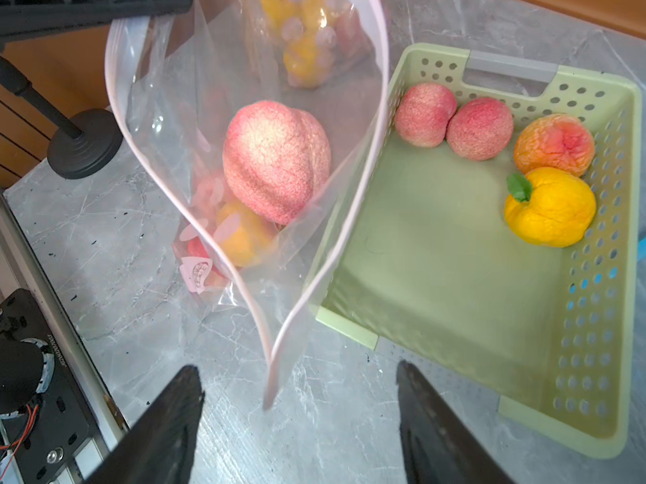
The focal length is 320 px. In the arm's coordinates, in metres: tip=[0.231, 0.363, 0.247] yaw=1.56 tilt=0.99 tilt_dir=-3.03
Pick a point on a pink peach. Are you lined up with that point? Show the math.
Pink peach: pixel (275, 159)
Going straight down, the gripper lands at: (345, 391)
Offset right in the image ≈ -0.017 m
Offset up in the image ≈ 0.092 m
Image right, in the arm's axes = (cos(yaw), sin(yaw)) = (cos(1.56), sin(1.56)) = (0.011, 1.000)
Image up, in the arm's axes = (-sin(yaw), cos(yaw)) = (-1.000, 0.011)
Move = offset right × image right + offset up × image up = -0.017 × (0.011, 1.000) + 0.092 × (-1.000, 0.011) = (-0.092, -0.016) m
Target = tip + move = (0.231, 0.363) + (-0.092, -0.016) = (0.139, 0.347) m
Length of the move = √((-0.092)² + (-0.016)²) = 0.093 m
Lined up (within 0.02 m)? 0.093 ≥ 0.02, so no
